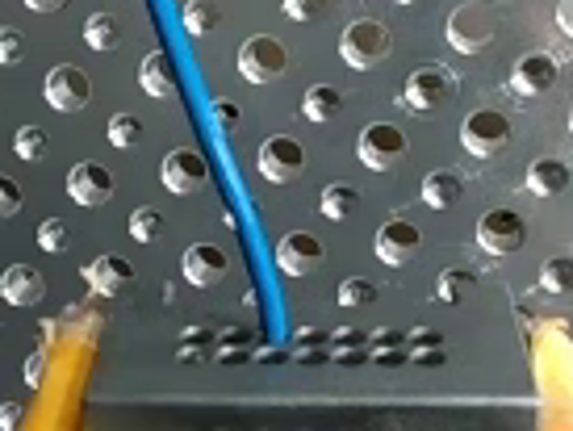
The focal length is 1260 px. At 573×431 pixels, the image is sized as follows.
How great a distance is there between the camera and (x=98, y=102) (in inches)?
9.77

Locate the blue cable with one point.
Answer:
[161, 14]

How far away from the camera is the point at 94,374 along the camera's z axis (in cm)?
11.6

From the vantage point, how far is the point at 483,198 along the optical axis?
24.2cm

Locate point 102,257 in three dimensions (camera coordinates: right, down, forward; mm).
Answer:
(-38, 9, 260)

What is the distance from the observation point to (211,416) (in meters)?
0.11

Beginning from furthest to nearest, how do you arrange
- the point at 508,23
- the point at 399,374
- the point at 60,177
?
the point at 60,177 > the point at 508,23 > the point at 399,374

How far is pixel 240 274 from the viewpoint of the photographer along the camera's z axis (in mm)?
255

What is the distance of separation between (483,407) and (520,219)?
0.447ft

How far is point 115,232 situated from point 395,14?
0.07 meters

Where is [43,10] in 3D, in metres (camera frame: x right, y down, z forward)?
(-0.047, -0.040, 0.244)

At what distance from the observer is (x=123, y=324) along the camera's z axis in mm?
123

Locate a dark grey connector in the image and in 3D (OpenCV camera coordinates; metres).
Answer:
(311, 374), at (0.002, 0.014, 0.114)

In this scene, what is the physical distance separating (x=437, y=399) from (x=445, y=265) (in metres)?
0.14

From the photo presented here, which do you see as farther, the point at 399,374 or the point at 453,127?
the point at 453,127

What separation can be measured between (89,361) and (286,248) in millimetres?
128

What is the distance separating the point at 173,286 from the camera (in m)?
0.26

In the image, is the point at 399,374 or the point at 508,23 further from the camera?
the point at 508,23

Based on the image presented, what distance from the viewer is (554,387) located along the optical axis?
12.1cm
